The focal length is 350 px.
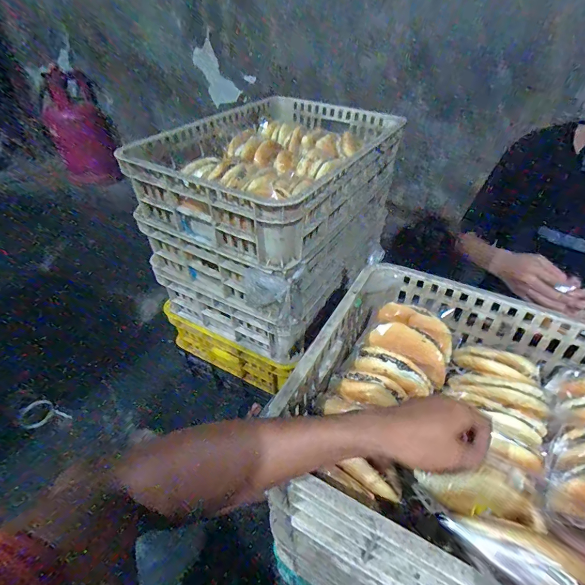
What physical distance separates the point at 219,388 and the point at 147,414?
0.205 metres

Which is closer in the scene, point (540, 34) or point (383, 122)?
point (383, 122)

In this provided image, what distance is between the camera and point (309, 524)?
0.441m

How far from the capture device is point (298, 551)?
0.536 m

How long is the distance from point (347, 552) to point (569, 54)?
1475 mm

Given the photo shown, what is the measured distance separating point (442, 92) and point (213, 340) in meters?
1.242

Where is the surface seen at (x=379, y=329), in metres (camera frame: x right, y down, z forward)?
(0.148, 0.063, 0.598)

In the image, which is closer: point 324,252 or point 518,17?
point 324,252

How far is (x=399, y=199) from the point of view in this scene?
5.147ft

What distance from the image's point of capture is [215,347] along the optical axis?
917 millimetres

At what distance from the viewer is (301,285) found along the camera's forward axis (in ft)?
2.190

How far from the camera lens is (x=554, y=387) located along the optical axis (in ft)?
1.853

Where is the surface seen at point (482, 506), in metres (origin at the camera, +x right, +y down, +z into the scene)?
(0.194, 0.218, 0.359)

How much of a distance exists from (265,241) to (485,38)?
1.196 meters

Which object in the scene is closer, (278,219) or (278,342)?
(278,219)

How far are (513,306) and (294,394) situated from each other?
38.7 centimetres

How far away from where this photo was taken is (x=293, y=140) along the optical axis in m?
0.965

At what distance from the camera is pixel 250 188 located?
2.358 ft

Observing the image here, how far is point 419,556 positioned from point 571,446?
1.041ft

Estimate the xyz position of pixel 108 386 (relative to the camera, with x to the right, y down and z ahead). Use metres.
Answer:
(-0.473, 0.241, 0.905)

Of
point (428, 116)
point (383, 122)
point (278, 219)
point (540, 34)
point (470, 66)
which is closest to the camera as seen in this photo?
point (278, 219)

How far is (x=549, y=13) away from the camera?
1.069m

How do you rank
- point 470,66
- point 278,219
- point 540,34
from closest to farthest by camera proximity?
1. point 278,219
2. point 540,34
3. point 470,66
